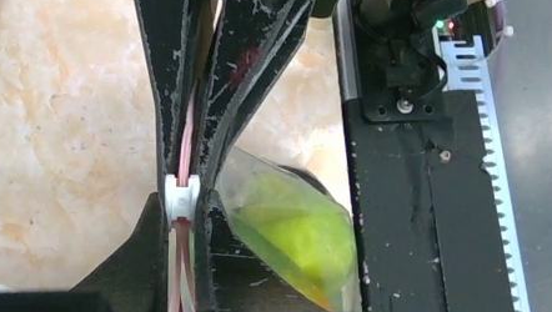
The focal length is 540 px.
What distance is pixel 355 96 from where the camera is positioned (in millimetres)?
482

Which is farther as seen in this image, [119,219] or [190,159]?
[119,219]

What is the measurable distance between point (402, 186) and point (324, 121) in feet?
0.27

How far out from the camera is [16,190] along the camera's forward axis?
0.41 m

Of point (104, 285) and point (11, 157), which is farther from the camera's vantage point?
point (11, 157)

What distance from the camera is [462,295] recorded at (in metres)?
0.46

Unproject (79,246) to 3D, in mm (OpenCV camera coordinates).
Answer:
(-157, 72, 414)

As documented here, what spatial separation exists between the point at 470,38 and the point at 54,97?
1.223 ft

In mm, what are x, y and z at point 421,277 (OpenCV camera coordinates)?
(113, 96, 457)

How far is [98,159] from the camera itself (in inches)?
16.96

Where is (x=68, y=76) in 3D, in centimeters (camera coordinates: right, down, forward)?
(-17.9, -6.8, 44.0)

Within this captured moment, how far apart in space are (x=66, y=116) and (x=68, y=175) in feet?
0.17

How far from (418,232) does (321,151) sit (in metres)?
0.10

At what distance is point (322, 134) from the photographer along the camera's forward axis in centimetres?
47.3

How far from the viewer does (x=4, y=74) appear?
43.0 centimetres

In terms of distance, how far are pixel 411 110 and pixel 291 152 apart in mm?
107

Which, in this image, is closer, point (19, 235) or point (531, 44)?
point (19, 235)

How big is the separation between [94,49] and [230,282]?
41.0 centimetres

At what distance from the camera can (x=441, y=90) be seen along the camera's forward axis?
488 millimetres

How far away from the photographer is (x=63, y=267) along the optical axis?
408 millimetres

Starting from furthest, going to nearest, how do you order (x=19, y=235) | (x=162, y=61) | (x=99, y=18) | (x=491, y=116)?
1. (x=491, y=116)
2. (x=99, y=18)
3. (x=19, y=235)
4. (x=162, y=61)

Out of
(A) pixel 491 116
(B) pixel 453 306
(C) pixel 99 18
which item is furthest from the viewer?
(A) pixel 491 116

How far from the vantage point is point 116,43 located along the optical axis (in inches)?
17.90
